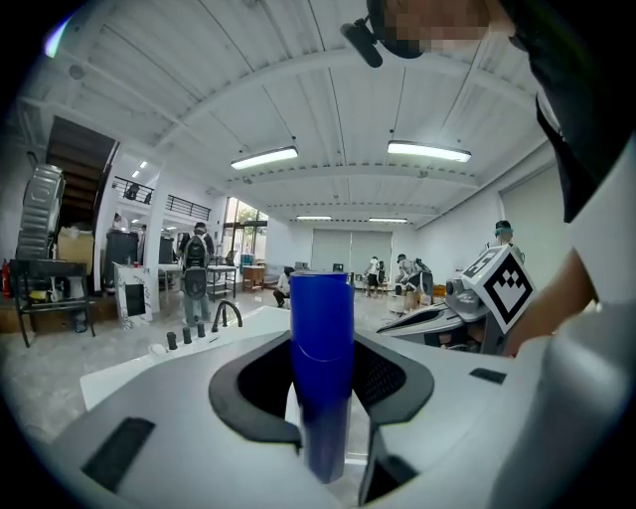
Input: Which is farther away in this picture, pixel <432, 201> or pixel <303, 156>?
Output: Comparing pixel <432, 201> with pixel <303, 156>, the object at greater depth is pixel <432, 201>.
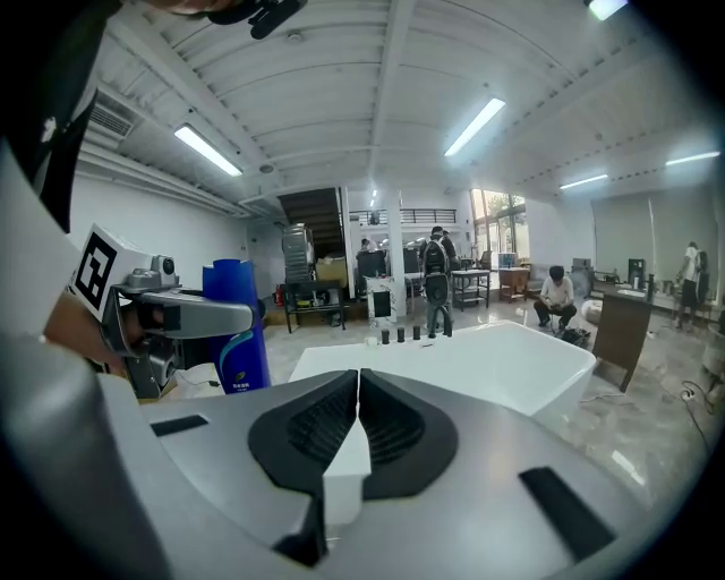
Input: Which is farther away in this picture, the bottle located at <244, 365> or pixel <349, 258>?
Output: Comparing the bottle located at <244, 365> with pixel <349, 258>, the object at greater depth is pixel <349, 258>.
